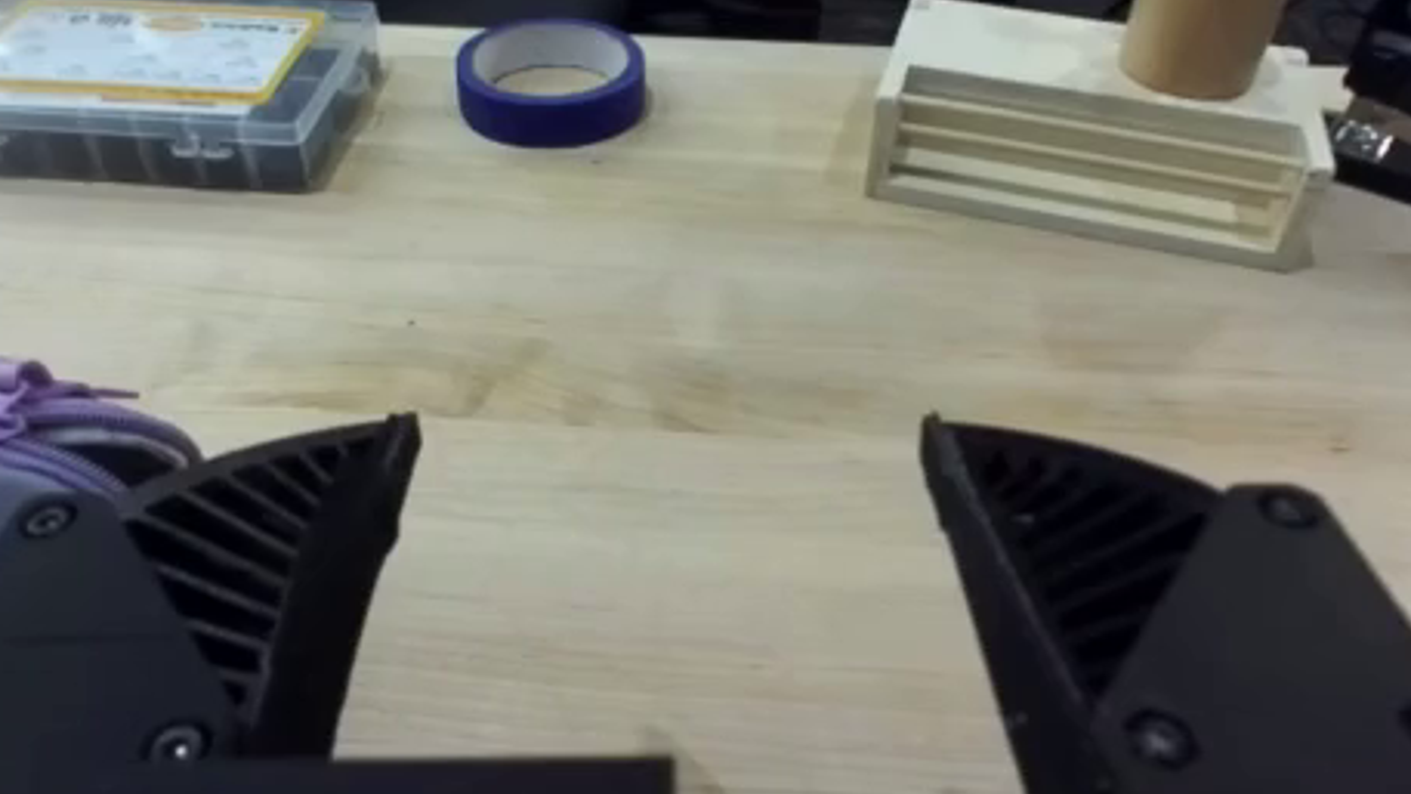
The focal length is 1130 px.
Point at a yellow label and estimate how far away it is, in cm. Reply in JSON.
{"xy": [137, 88], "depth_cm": 51.3}
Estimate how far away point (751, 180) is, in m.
0.532
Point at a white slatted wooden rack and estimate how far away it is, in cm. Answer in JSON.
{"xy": [1100, 125], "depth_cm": 49.1}
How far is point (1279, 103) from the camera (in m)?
0.485
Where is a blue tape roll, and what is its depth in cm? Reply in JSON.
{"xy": [554, 81], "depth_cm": 58.9}
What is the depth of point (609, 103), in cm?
55.0
